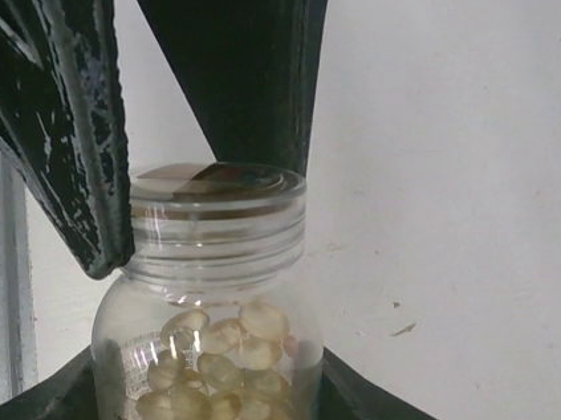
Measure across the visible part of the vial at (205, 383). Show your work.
Physical size ≈ 4.7 cm
Endpoints: (96, 383), (318, 383)
Size in the image = 318 - 96 = 222 px
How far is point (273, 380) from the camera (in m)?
0.098
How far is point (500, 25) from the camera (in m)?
0.361
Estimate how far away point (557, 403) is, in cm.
29.1
